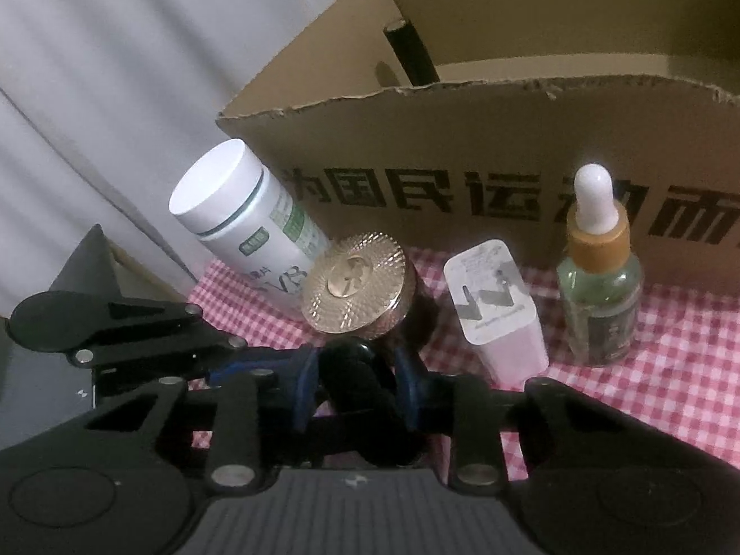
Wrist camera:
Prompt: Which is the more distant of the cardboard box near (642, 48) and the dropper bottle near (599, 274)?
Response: The cardboard box.

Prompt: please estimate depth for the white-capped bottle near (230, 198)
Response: 18.2 cm.

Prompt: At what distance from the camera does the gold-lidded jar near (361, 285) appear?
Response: 18.6 cm.

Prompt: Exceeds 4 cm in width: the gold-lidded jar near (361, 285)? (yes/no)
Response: Yes.

